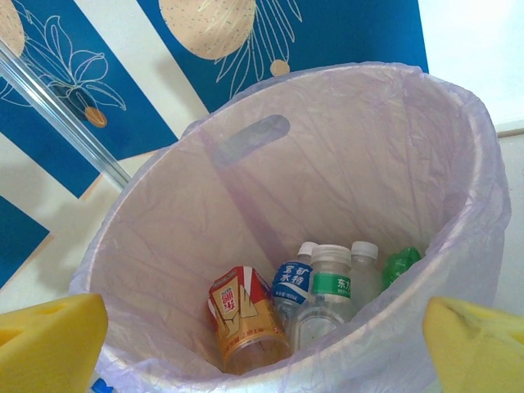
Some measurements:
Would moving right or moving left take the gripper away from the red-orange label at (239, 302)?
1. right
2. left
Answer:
1. right
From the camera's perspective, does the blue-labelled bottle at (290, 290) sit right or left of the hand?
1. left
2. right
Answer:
2. right
